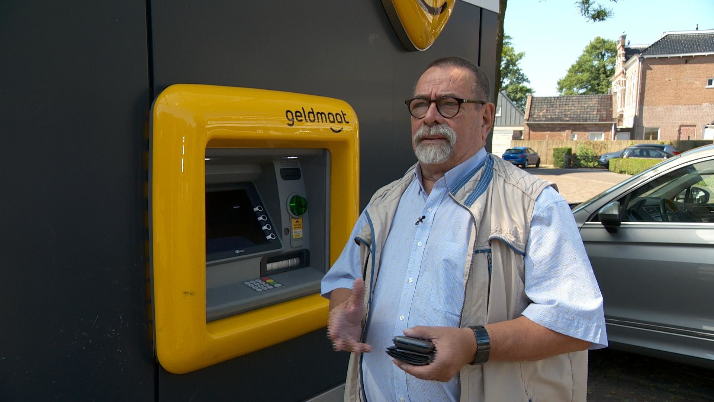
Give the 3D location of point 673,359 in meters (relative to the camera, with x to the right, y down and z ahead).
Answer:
(2.12, 1.06, 3.42)

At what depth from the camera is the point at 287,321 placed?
7.00 ft

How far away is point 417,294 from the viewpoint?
4.81 ft

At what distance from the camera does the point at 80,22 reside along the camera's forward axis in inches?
62.4

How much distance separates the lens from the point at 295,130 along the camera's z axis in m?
2.06

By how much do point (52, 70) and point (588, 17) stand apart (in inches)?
332

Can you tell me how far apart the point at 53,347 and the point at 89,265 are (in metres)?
0.27

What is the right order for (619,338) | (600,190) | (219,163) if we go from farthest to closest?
(600,190) > (619,338) > (219,163)

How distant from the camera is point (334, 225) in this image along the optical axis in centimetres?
240

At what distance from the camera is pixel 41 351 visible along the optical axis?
1590 mm

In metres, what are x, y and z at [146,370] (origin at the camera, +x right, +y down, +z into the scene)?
(-0.76, 0.61, 1.84)

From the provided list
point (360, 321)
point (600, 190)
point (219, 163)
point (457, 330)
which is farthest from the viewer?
point (600, 190)

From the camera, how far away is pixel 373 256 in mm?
1629

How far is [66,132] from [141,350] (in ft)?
2.61

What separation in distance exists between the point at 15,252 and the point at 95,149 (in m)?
0.39

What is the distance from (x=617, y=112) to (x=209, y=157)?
153ft

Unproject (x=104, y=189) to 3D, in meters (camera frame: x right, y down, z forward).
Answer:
(-0.83, -0.04, 1.68)

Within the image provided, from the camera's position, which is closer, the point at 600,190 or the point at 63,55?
the point at 63,55

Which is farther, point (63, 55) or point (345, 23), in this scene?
point (345, 23)

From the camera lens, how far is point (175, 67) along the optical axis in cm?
183

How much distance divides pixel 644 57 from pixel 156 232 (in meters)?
38.0

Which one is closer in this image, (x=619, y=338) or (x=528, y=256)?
(x=528, y=256)

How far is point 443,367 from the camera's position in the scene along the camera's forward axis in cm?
117
